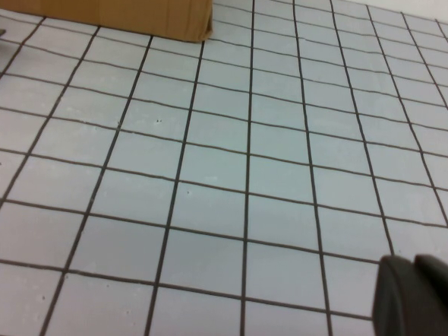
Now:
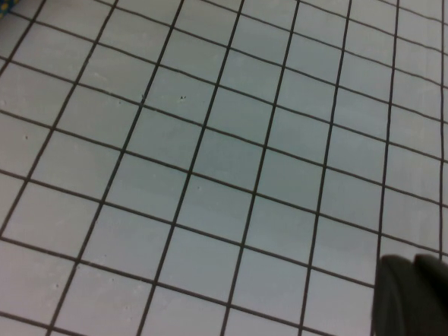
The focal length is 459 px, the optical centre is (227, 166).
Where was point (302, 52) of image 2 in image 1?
[265, 81]
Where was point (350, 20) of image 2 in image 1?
[301, 58]
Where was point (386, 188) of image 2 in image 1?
[376, 178]
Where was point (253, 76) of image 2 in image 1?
[224, 101]
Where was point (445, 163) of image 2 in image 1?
[424, 153]
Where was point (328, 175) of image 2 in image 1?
[316, 172]
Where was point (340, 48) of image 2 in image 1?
[298, 77]
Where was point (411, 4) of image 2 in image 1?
[351, 45]
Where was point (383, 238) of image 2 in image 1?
[387, 220]
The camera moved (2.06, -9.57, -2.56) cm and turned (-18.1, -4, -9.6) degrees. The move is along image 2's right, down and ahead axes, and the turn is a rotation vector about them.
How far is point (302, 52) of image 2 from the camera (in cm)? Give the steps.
In image 1: (265, 81)
Lens distortion: small
Corrected for the turn = (265, 81) rotated by (18.1, 4, 9.6) degrees = (333, -73)
Disparity in y = -73 − 52 = -125 px
Pixels from centre = -73 − 166 = -239 px
Depth = (focal length × move down − pixels from centre × move ahead) / disparity = (459 × (-9.57) − (-239) × (-2.56)) / (-125) = (-4392.63 − 611.84) / (-125) = -5004.47 / (-125) = 40.0 cm
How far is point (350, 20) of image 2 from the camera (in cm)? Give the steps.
In image 1: (301, 58)
Lens distortion: small
Corrected for the turn = (301, 58) rotated by (18.1, 4, 9.6) degrees = (380, -96)
Disparity in y = -96 − 20 = -116 px
Pixels from centre = -96 − 166 = -262 px
Depth = (focal length × move down − pixels from centre × move ahead) / disparity = (459 × (-9.57) − (-262) × (-2.56)) / (-116) = (-4392.63 − 670.72) / (-116) = -5063.35 / (-116) = 43.6 cm
